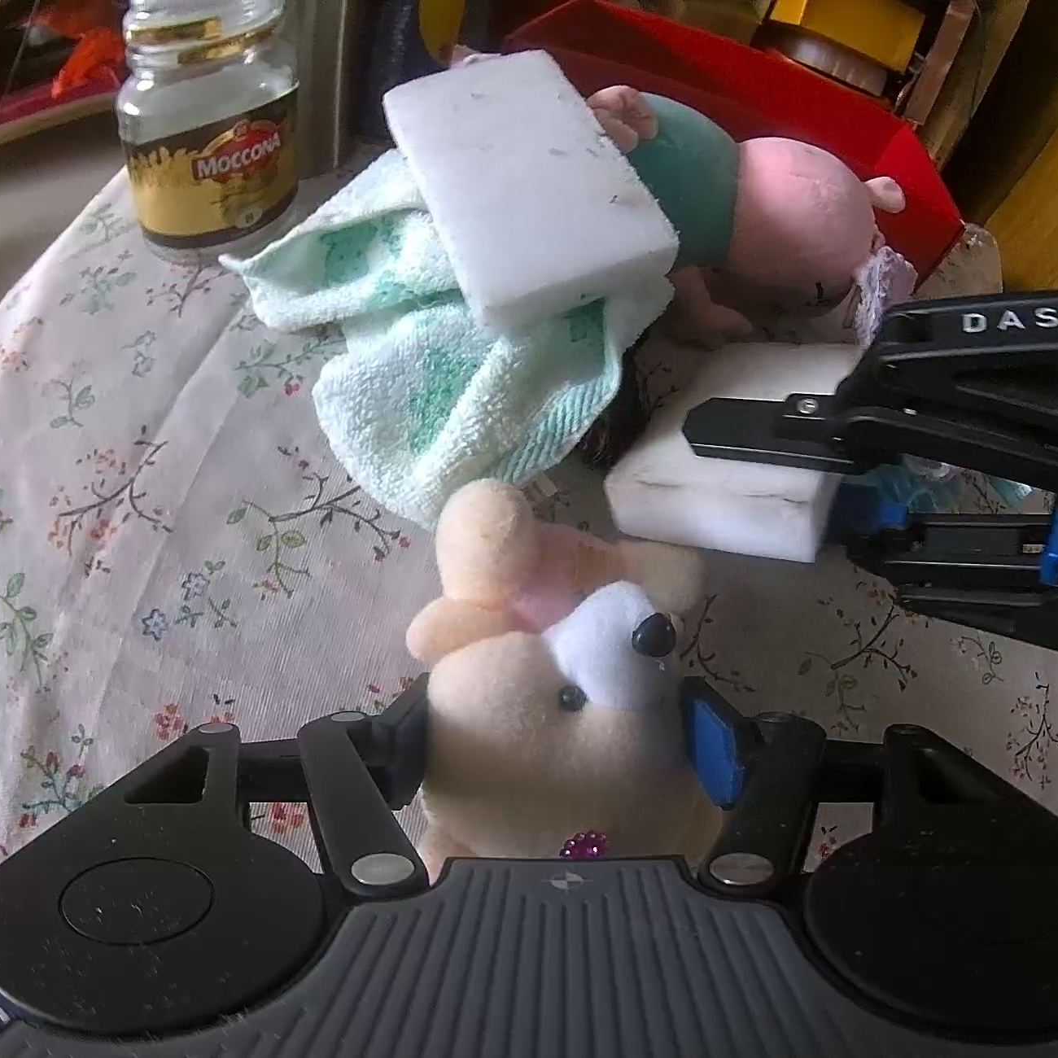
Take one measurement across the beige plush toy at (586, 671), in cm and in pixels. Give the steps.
Actual size ≈ 5.1 cm
Edges: (429, 682), (676, 666)
Size in the image = √((676 − 429)² + (682 − 666)²) = 248 px
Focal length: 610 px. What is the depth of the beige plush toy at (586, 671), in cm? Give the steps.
Distance = focal length × actual size ÷ size in the image = 610 × 5.1 ÷ 248 = 12.5 cm
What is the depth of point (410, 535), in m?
0.18
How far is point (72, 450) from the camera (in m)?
0.17
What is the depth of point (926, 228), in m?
0.27
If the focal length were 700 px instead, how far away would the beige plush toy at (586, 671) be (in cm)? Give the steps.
Distance = focal length × actual size ÷ size in the image = 700 × 5.1 ÷ 248 = 14.4 cm
